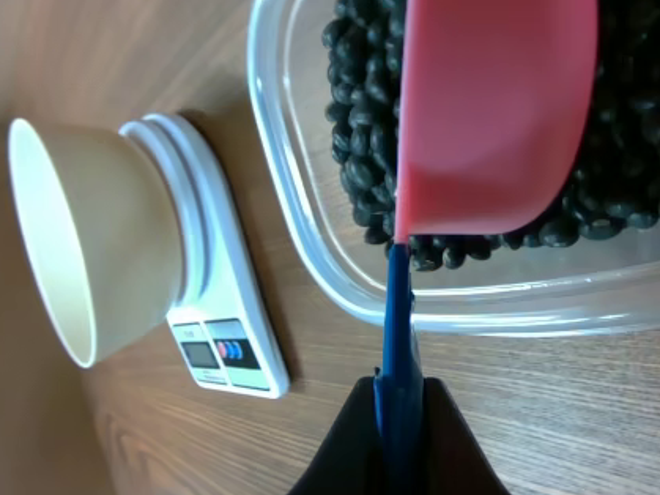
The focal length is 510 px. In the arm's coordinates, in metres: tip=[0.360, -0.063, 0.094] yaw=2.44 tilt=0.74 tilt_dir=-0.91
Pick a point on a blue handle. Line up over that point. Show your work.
Blue handle: pixel (399, 375)
Spot straight below the gripper: (507, 329)
Gap right in the image: about 0.008 m (measured in the arm's xy plane; from this camera angle, the point appears left of the landing spot)
Gap up in the image: about 0.015 m (measured in the arm's xy plane; from this camera angle, the point appears below the landing spot)
Image right, in the arm's axes = (cos(yaw), sin(yaw)) = (cos(2.44), sin(2.44)) = (-0.764, 0.645)
Image up, in the arm's axes = (-sin(yaw), cos(yaw)) = (-0.645, -0.764)
Move = gap right * image right + gap up * image up = 0.008 * (-0.764, 0.645) + 0.015 * (-0.645, -0.764) = (-0.016, -0.006) m
Goal = tip + move = (0.360, -0.063) + (-0.016, -0.006) = (0.344, -0.069) m
Length of the move = sqrt((-0.016)^2 + (-0.006)^2) = 0.017 m
Lined up already (within 0.02 m)? 0.017 < 0.02, so yes
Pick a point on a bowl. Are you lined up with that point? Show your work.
Bowl: pixel (654, 278)
Spot straight below the gripper: (507, 329)
Gap right in the image: about 0.030 m
Gap up in the image: about 0.022 m
Image right, in the arm's axes = (cos(yaw), sin(yaw)) = (cos(2.44), sin(2.44)) = (-0.764, 0.645)
Image up, in the arm's axes = (-sin(yaw), cos(yaw)) = (-0.645, -0.764)
Move = gap right * image right + gap up * image up = 0.030 * (-0.764, 0.645) + 0.022 * (-0.645, -0.764) = (-0.037, 0.003) m
Goal = tip + move = (0.360, -0.063) + (-0.037, 0.003) = (0.323, -0.060) m
Length of the move = sqrt((-0.037)^2 + 0.003^2) = 0.037 m
Lined up (within 0.02 m)? 0.037 >= 0.02, so no
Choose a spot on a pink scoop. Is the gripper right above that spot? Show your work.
Pink scoop: pixel (500, 41)
Spot straight below the gripper: (507, 329)
Gap right in the image: about -0.001 m
Gap up in the image: about 0.065 m
Image right, in the arm's axes = (cos(yaw), sin(yaw)) = (cos(2.44), sin(2.44)) = (-0.764, 0.645)
Image up, in the arm's axes = (-sin(yaw), cos(yaw)) = (-0.645, -0.764)
Move = gap right * image right + gap up * image up = -0.001 * (-0.764, 0.645) + 0.065 * (-0.645, -0.764) = (-0.041, -0.050) m
Goal = tip + move = (0.360, -0.063) + (-0.041, -0.050) = (0.319, -0.113) m
Length of the move = sqrt((-0.041)^2 + (-0.050)^2) = 0.065 m
Lined up (within 0.02 m)? 0.065 >= 0.02, so no
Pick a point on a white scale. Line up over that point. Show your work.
White scale: pixel (216, 319)
Spot straight below the gripper: (507, 329)
Gap right in the image: about -0.267 m
Gap up in the image: about -0.116 m
Image right, in the arm's axes = (cos(yaw), sin(yaw)) = (cos(2.44), sin(2.44)) = (-0.764, 0.645)
Image up, in the arm's axes = (-sin(yaw), cos(yaw)) = (-0.645, -0.764)
Move = gap right * image right + gap up * image up = -0.267 * (-0.764, 0.645) + (-0.116) * (-0.645, -0.764) = (0.279, -0.084) m
Goal = tip + move = (0.360, -0.063) + (0.279, -0.084) = (0.639, -0.147) m
Length of the move = sqrt(0.279^2 + (-0.084)^2) = 0.291 m
Lined up already (within 0.02 m)? 0.291 >= 0.02, so no
